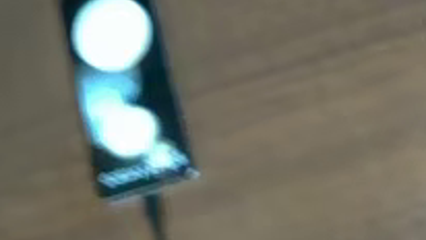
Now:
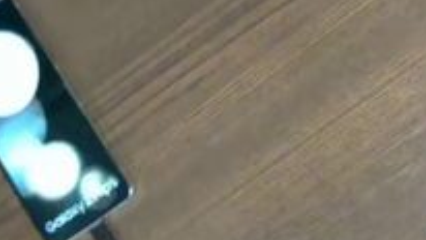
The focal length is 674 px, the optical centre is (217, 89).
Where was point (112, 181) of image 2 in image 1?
[182, 157]
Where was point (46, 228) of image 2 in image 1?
[102, 180]
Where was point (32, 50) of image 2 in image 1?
[148, 23]
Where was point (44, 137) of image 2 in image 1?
[132, 100]
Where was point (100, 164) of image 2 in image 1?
[173, 140]
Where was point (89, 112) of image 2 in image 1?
[179, 92]
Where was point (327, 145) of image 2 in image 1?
[387, 188]
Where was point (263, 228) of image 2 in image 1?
out of view
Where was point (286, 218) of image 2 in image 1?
out of view
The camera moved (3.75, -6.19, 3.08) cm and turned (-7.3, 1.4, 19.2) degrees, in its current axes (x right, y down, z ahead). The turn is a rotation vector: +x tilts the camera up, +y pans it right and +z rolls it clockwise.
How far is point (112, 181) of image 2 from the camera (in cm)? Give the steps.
Same point in image 1: (182, 157)
Lens distortion: small
With the camera's turn undone = (182, 157) rotated by (7.3, -1.4, -19.2) degrees = (176, 83)
Disparity in y = 83 − 181 = -98 px
Pixels from centre = 83 − 89 = -6 px
Depth = (focal length × move down − pixels from centre × move ahead) ÷ disparity = (674 × (-6.19) − (-6) × 3.08) ÷ (-98) = (-4172.06 − (-18.48)) ÷ (-98) = -4153.58 ÷ (-98) = 42.4 cm
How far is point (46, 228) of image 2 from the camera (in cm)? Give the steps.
Same point in image 1: (102, 180)
Lens distortion: small
With the camera's turn undone = (102, 180) rotated by (7.3, -1.4, -19.2) degrees = (109, 130)
Disparity in y = 130 − 228 = -98 px
Pixels from centre = 130 − 89 = 41 px
Depth = (focal length × move down − pixels from centre × move ahead) ÷ disparity = (674 × (-6.19) − 41 × 3.08) ÷ (-98) = (-4172.06 − 126.28) ÷ (-98) = -4298.34 ÷ (-98) = 43.9 cm
